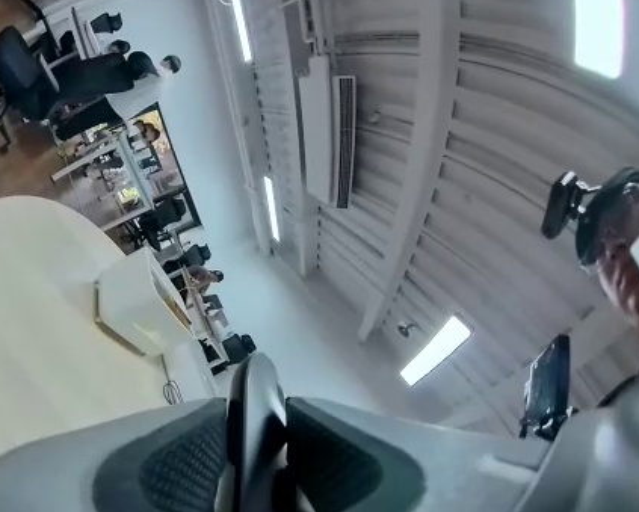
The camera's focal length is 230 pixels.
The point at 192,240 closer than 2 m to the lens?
no
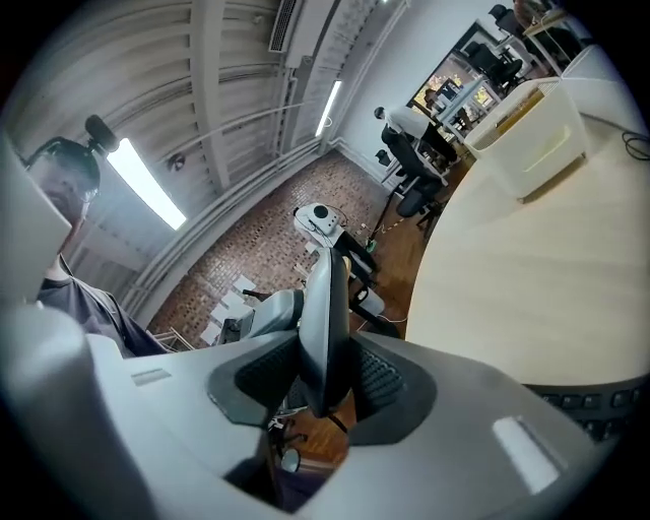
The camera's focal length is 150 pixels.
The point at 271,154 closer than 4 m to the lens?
yes
